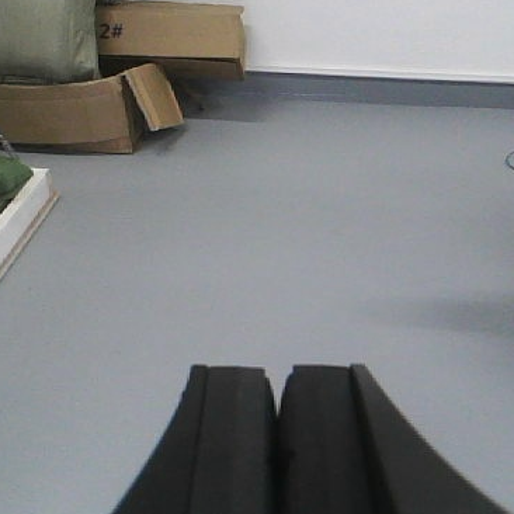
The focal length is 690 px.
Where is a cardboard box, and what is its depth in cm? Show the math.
Position in the image: (198, 42)
Edges: (169, 76), (172, 3)
Span in the image = √((172 − 169)² + (76 − 3)²) = 73 px
Actual span ≈ 25.2 cm
Distance from the camera = focal length × actual span / span in the image = 690 × 25.2 / 73 = 238.2 cm
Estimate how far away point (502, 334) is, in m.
1.566
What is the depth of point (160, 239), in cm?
188.6
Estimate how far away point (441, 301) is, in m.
1.668
